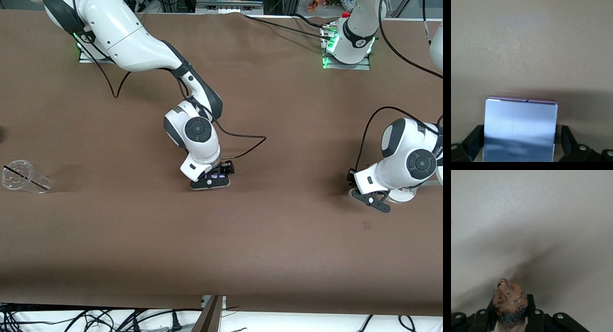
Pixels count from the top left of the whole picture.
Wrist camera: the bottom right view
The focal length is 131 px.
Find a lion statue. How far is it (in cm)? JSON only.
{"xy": [511, 300], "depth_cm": 12.7}
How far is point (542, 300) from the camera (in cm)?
19.5
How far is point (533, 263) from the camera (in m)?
0.182
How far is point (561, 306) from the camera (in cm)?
19.9
